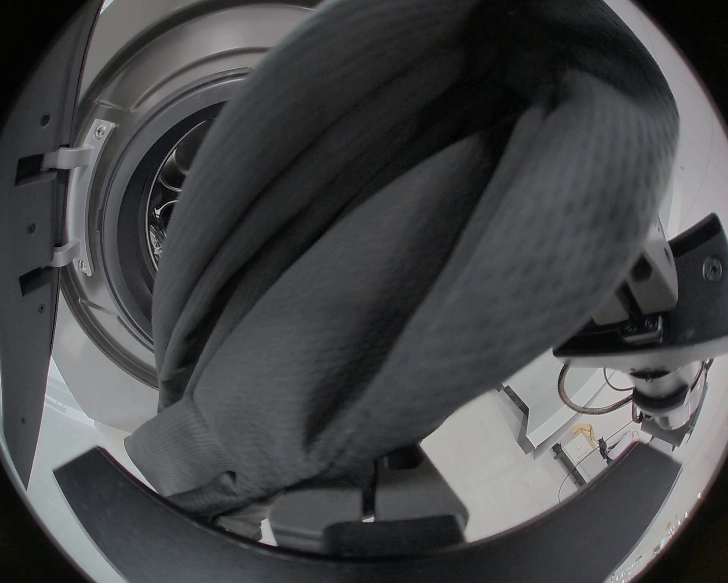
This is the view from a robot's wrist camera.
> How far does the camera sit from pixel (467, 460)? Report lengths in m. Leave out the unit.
0.678
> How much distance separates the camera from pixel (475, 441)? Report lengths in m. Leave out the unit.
0.837
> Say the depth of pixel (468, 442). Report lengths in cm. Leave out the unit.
80.4
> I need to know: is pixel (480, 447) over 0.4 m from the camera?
Yes
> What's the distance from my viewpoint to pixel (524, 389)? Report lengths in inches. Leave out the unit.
66.5
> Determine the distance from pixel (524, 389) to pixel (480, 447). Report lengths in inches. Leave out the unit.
58.6
